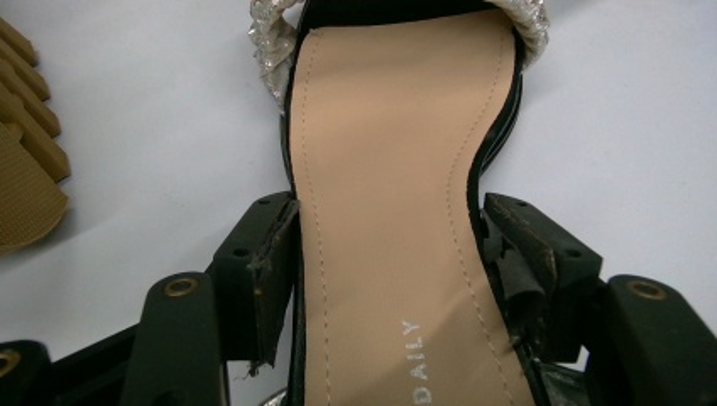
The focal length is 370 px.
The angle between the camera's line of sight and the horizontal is 72°.
